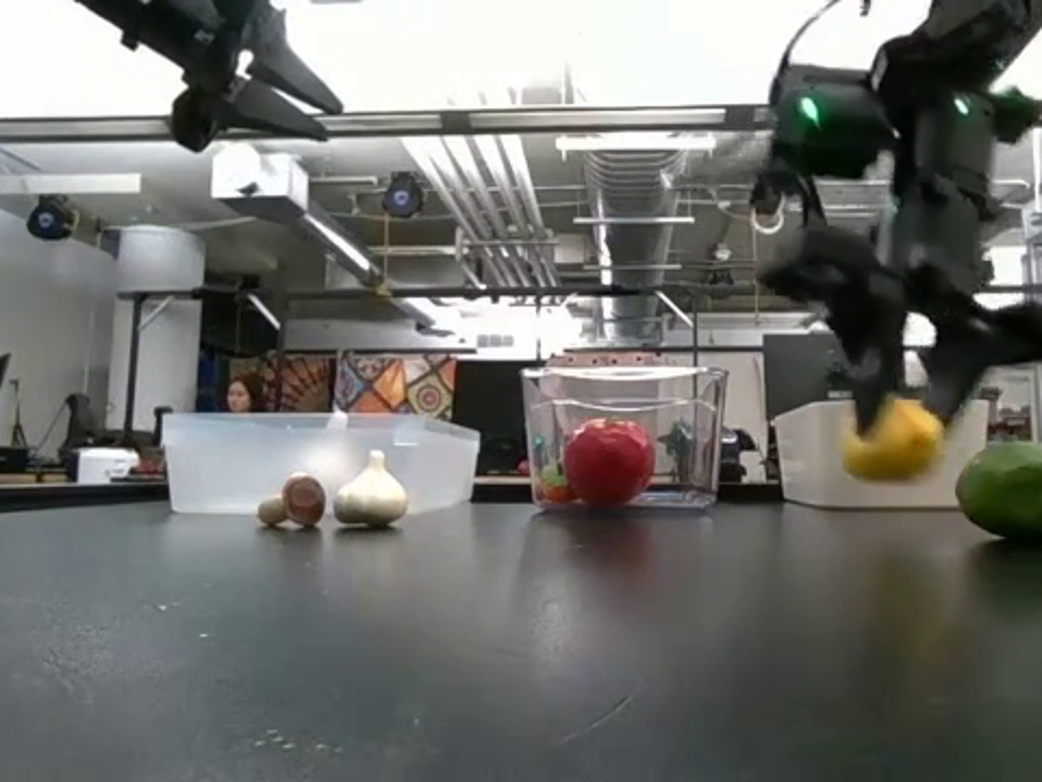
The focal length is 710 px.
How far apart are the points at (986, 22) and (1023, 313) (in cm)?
16.4
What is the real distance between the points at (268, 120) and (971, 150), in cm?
50.4
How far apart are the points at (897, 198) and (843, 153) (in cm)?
4.2
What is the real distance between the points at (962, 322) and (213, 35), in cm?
54.0
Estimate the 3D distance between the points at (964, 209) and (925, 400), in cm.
10.8
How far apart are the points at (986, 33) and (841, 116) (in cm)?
8.7
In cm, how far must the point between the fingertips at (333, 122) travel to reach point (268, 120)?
4.8
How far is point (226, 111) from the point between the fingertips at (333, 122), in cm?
7.7
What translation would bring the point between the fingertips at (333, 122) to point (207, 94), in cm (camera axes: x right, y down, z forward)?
-8.4, -0.9, -3.3
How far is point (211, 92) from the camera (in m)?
0.544
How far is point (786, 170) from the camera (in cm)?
44.3
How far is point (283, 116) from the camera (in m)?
0.569
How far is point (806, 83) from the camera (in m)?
0.425
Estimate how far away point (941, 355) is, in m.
0.415
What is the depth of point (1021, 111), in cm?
40.9
